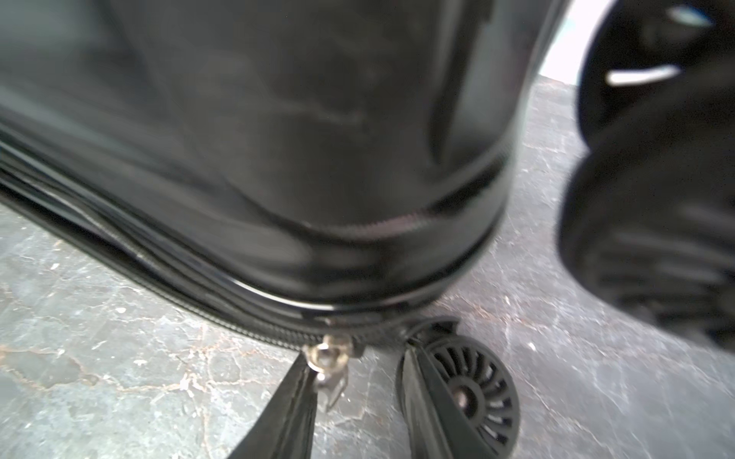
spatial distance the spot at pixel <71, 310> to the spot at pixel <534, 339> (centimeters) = 31.9
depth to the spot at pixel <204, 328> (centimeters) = 17.3
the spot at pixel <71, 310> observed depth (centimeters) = 17.8
